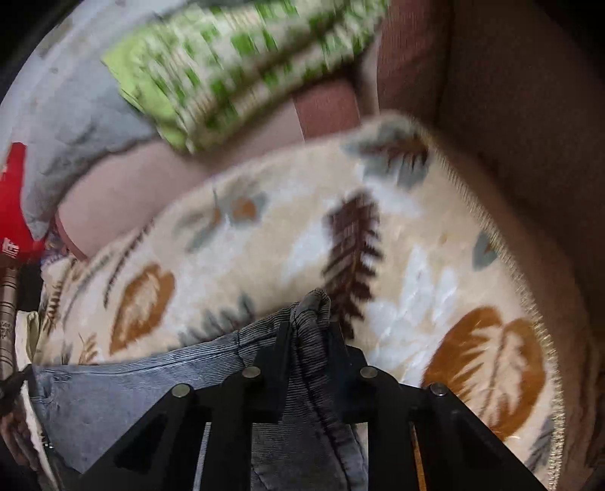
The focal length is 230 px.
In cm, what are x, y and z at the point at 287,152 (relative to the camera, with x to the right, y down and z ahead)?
(-2.9, -17.3, 32.5)

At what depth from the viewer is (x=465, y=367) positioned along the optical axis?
125 millimetres

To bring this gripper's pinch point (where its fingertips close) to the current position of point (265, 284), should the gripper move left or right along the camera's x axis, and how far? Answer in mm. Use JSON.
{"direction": "left", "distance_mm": 39}

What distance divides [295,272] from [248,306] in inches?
2.08

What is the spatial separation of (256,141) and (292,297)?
0.933 ft

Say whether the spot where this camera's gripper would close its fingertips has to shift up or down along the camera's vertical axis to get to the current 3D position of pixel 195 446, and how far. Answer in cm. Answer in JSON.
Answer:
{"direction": "down", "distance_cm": 2.2}

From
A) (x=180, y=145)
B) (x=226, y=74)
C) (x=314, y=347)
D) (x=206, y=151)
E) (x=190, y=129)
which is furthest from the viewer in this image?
(x=206, y=151)

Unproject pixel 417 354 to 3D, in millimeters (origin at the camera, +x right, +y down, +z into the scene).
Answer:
(82, 65, 148)

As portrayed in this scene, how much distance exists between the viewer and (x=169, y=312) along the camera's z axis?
22.3cm

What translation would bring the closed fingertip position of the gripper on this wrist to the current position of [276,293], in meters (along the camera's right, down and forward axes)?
(-0.028, -0.012, 0.077)

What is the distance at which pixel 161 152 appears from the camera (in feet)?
1.047

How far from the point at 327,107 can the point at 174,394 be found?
1.371 feet

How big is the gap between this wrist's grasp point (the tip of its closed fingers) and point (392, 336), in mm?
74

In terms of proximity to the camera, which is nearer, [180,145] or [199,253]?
[199,253]

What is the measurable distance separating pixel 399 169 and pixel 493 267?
0.159m

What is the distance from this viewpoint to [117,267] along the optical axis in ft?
1.001

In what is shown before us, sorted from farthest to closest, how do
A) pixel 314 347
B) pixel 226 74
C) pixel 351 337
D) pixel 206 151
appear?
pixel 206 151 → pixel 226 74 → pixel 351 337 → pixel 314 347

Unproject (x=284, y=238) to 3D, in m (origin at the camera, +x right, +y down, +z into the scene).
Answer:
(-0.022, -0.028, 0.236)

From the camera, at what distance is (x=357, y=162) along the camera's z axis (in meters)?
0.268

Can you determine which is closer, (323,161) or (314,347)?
(314,347)

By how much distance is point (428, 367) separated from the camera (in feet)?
0.455

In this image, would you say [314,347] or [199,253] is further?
[199,253]

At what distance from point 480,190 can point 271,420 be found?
0.296m

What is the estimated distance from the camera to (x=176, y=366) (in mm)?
161

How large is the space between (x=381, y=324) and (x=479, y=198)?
0.614 feet

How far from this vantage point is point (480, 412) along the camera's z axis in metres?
0.103

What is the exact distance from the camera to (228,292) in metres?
0.217
